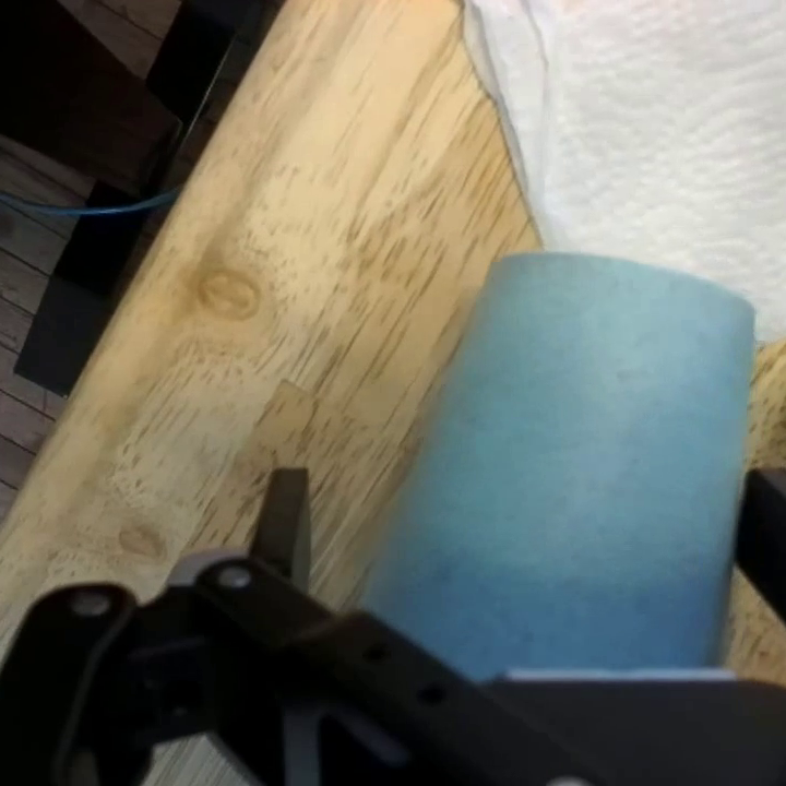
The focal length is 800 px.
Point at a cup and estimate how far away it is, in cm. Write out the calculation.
Location: (599, 425)
Endpoints: (418, 456), (739, 488)
Apparent size = sqrt((739 - 418)^2 + (488 - 456)^2) = 323 px
Actual size ≈ 6.2 cm
Depth = focal length * actual size / apparent size = 800 * 6.2 / 323 = 15.4 cm
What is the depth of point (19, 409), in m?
1.121
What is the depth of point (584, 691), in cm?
9.4
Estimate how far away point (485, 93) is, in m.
0.192
